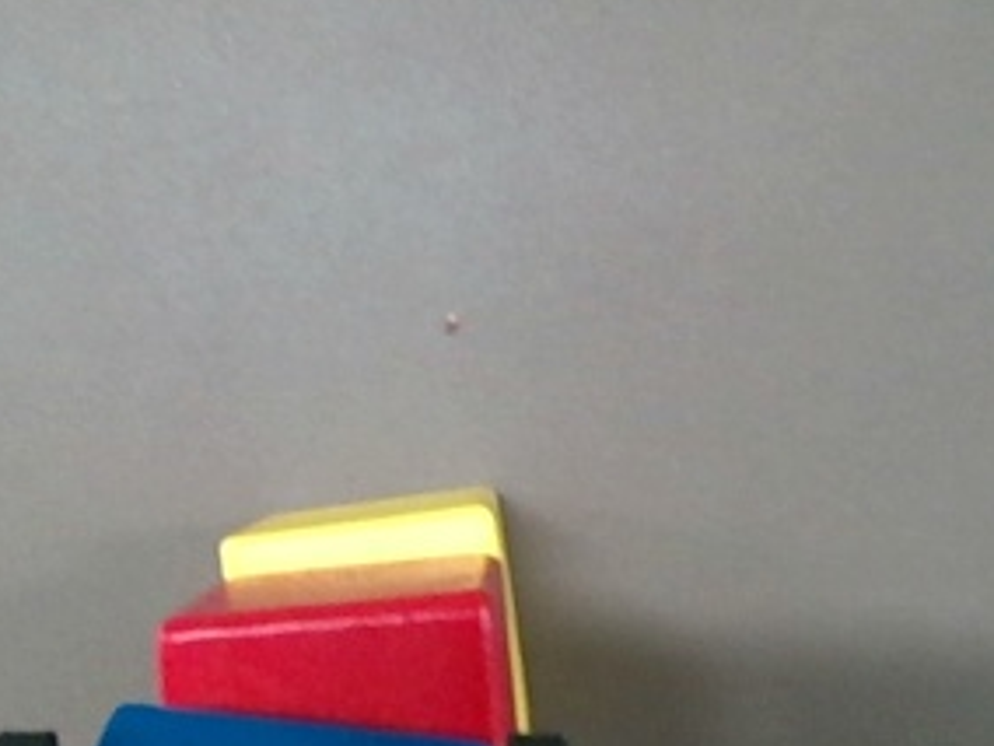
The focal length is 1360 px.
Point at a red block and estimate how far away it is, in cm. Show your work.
Pixel: (386, 646)
Opposite edges: (159, 654), (505, 654)
Size in the image = 505 - 159 = 346 px
Real size ≈ 5.0 cm
Distance = focal length · real size / size in the image = 1360 · 5.0 / 346 = 19.7 cm
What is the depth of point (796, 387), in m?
0.286
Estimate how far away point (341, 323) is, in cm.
29.7
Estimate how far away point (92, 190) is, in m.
0.305
